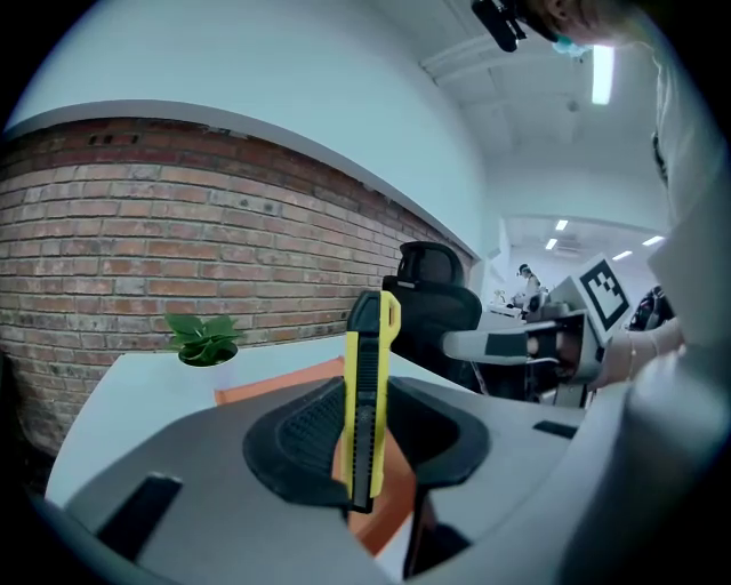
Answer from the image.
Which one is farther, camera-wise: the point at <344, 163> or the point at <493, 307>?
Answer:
point at <493, 307>
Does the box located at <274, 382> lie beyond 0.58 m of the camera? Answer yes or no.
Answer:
no
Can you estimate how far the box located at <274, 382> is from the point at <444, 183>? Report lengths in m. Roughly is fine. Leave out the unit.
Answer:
1.52
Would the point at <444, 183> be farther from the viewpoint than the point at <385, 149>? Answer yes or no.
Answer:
yes
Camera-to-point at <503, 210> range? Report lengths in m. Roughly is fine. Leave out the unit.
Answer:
1.93
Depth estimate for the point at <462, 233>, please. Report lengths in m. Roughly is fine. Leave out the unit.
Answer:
1.48
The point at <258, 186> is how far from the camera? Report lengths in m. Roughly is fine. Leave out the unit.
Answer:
0.50
